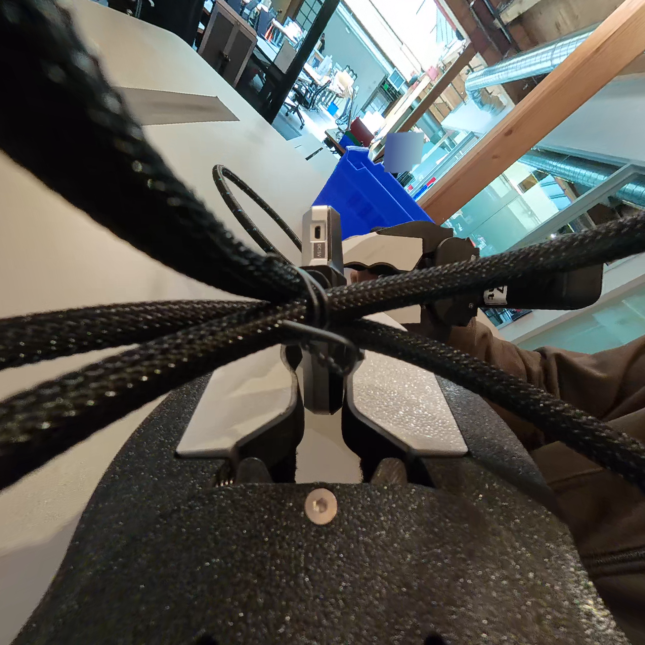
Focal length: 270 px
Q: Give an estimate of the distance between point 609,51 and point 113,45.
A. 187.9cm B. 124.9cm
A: A
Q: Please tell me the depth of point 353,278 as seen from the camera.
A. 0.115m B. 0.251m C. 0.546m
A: B
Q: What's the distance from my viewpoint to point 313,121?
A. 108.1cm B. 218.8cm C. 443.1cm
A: C
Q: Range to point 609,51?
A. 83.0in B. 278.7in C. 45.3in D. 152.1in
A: C
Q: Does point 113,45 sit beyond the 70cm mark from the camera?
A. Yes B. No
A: B
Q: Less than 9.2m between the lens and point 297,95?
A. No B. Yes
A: B
